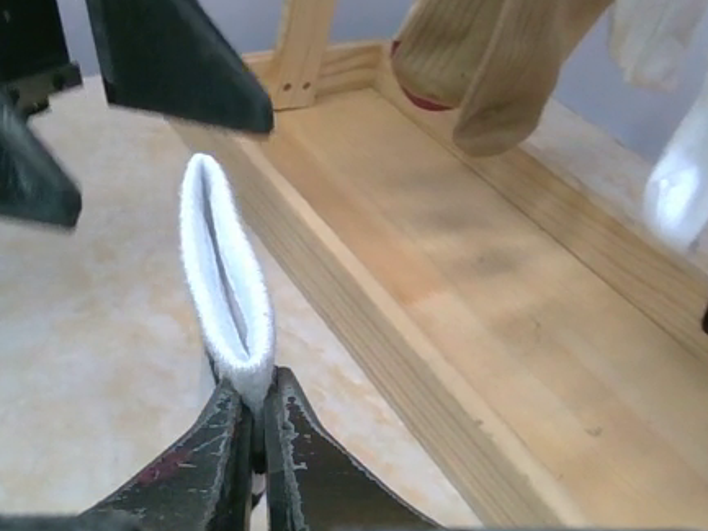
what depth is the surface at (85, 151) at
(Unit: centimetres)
58.0

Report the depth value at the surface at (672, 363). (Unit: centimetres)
50.3

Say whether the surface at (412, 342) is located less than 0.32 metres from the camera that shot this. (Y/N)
N.

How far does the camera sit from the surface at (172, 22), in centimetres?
21.5

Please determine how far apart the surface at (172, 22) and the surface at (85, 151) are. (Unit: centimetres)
40.3

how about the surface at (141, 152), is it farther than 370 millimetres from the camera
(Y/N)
Y.

